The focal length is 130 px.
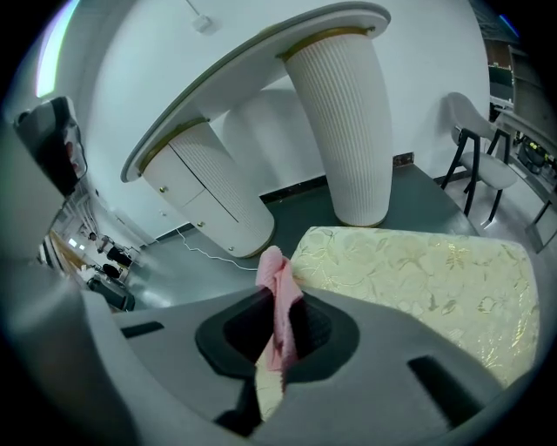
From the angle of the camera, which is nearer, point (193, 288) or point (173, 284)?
point (193, 288)

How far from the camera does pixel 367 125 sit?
28.3cm

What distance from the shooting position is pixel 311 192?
0.958 metres

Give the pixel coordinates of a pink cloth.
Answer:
[278, 296]

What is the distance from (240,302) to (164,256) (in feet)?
7.208

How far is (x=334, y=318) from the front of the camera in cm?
5.1

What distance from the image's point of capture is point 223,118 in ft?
2.206

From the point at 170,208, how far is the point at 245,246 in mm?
1327

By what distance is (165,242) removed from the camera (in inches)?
70.08

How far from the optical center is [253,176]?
960 millimetres

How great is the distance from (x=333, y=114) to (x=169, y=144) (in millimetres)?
550

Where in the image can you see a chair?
(479, 165)

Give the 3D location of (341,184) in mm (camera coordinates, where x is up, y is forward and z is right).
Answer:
(135, 474, 241)

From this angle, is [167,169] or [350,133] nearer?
[350,133]

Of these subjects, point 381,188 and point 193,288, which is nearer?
point 381,188

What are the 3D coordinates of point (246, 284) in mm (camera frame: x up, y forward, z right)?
(-364, 670, -183)

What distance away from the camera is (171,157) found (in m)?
0.372

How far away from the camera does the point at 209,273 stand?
855 mm

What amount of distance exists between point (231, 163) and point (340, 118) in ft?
1.652
